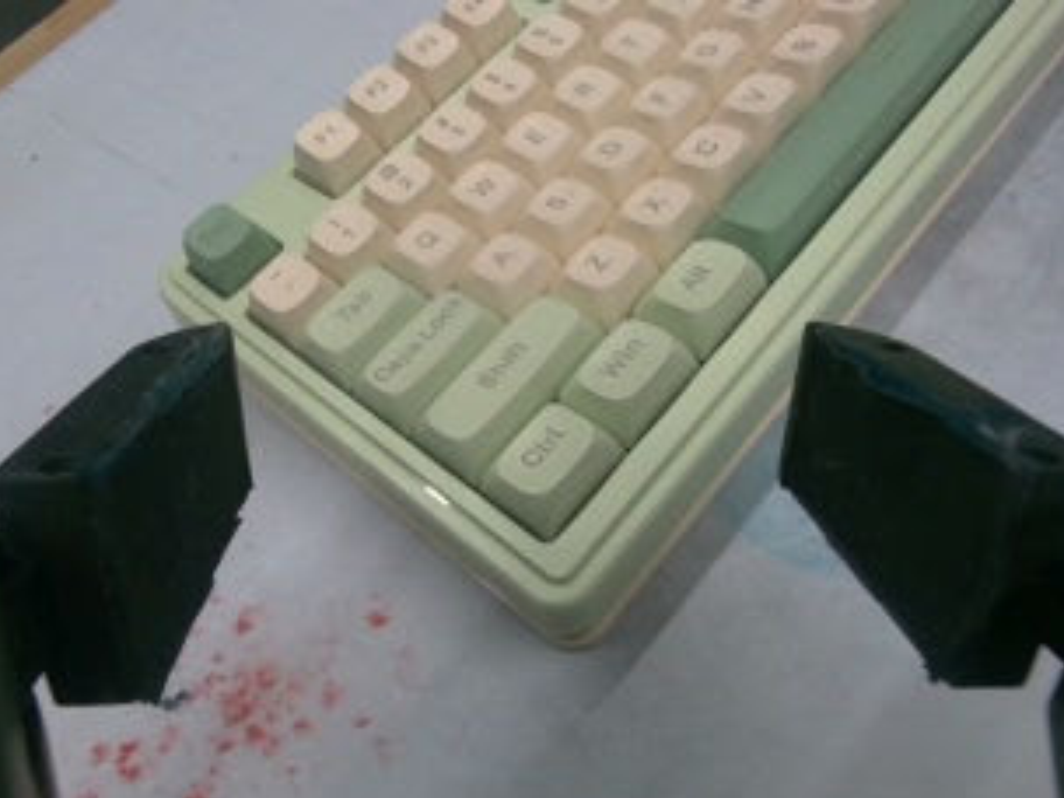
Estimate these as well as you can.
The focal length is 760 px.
**In which direction, right or left, would the spacebar travel across the frame if it were taken away from the middle?
[1] right
[2] left**
1

**Suppose the camera were aimed squarely at the Ctrl key at pixel (554,463). Which way, right or left, should it pan to center the spacebar?
[1] left
[2] right**
2

**A graduated filter darkens the photo progressively toward its top edge. Which of the Ctrl key at pixel (554,463) or the spacebar gets darkened more?
[1] the spacebar
[2] the Ctrl key**
1

